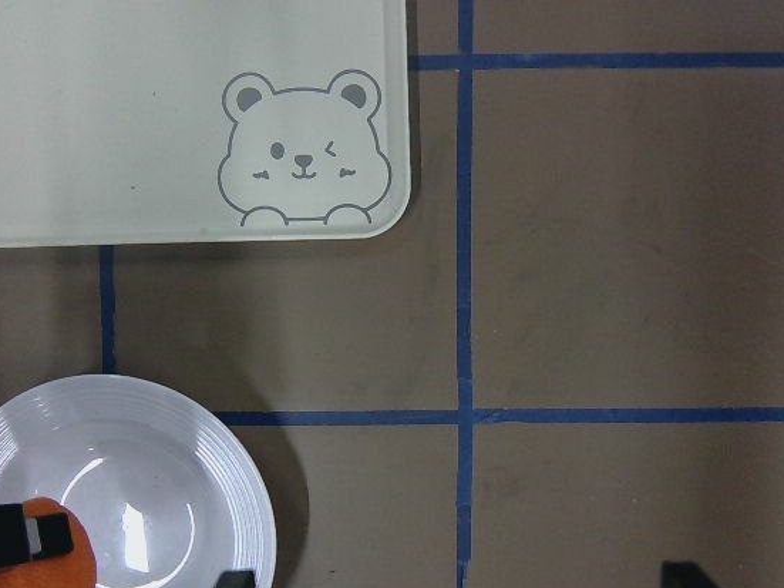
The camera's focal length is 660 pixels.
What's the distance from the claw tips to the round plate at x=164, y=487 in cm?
roughly 34.8 centimetres
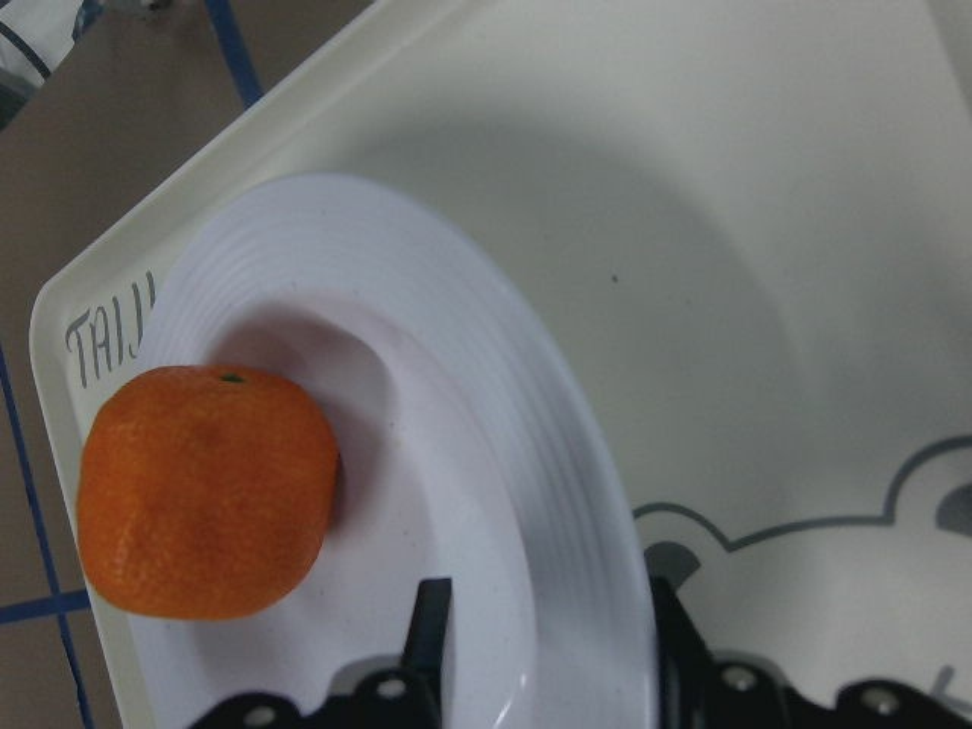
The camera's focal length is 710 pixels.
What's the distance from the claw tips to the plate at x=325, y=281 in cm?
roughly 9.3 centimetres
